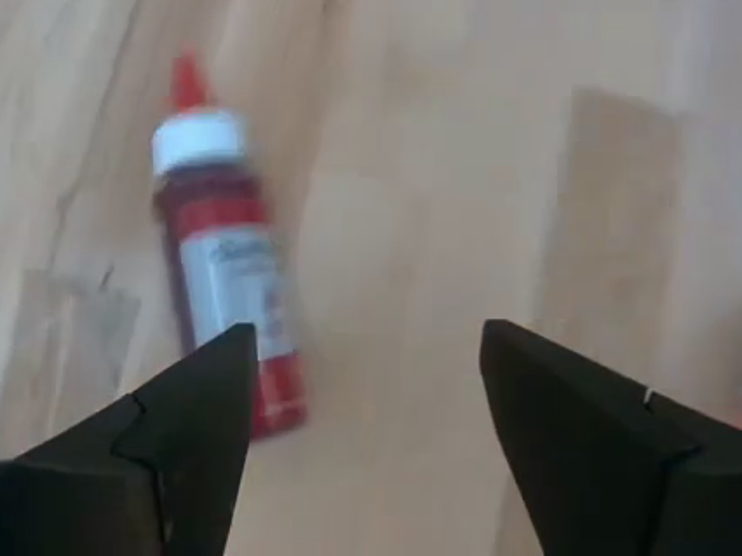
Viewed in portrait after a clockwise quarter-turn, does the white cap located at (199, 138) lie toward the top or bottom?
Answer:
top
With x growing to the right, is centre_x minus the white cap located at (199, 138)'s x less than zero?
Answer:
no
